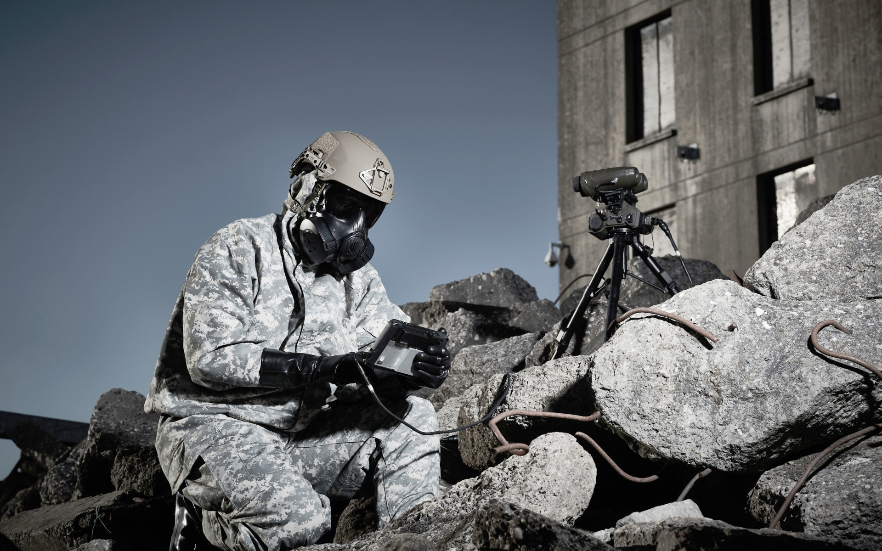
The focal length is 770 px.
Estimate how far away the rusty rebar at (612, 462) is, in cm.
293.2
